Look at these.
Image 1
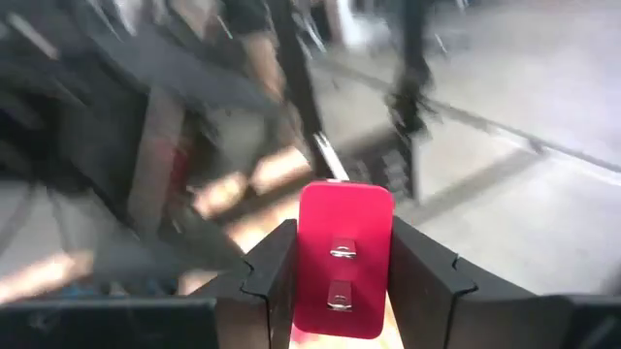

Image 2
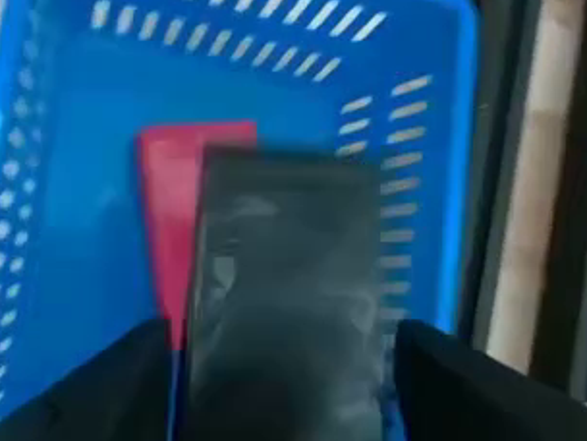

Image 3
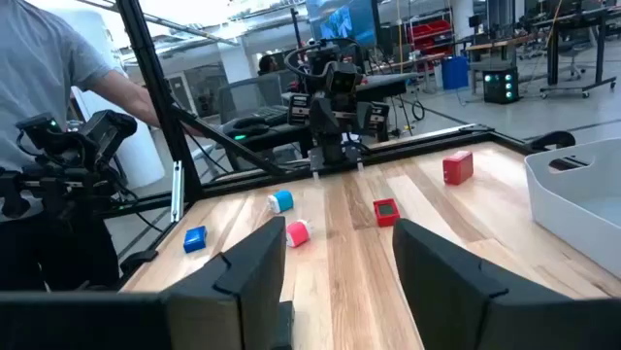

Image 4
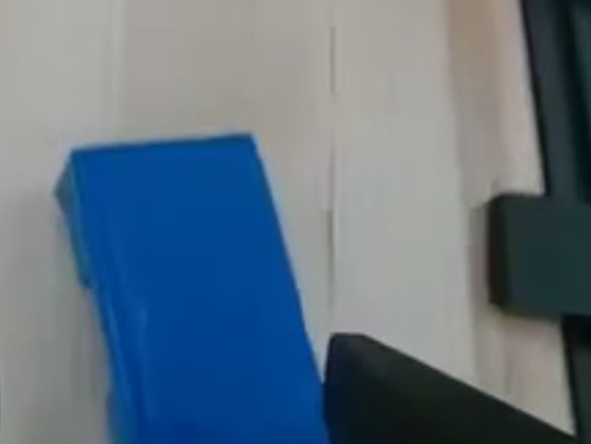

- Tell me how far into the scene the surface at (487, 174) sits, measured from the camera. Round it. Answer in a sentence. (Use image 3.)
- The camera is 2ft from the surface at (487, 174).
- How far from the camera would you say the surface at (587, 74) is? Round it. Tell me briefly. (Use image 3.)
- Estimated at 15ft.
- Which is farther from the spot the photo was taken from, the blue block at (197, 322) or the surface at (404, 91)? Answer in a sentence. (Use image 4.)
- My answer is the surface at (404, 91).
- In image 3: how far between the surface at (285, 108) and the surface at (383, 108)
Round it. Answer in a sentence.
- My estimate is 3ft.
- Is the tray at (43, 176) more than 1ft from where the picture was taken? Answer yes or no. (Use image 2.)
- no
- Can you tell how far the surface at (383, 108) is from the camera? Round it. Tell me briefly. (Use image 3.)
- Roughly 2ft from the viewpoint.
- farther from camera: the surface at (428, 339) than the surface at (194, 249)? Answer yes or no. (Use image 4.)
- yes
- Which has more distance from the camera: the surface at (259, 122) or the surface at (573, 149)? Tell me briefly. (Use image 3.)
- Looks like the surface at (259, 122).
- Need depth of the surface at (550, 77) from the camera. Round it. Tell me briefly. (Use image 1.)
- 9ft from the camera.
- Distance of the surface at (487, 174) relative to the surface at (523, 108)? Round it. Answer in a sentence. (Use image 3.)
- It comes to 15ft.
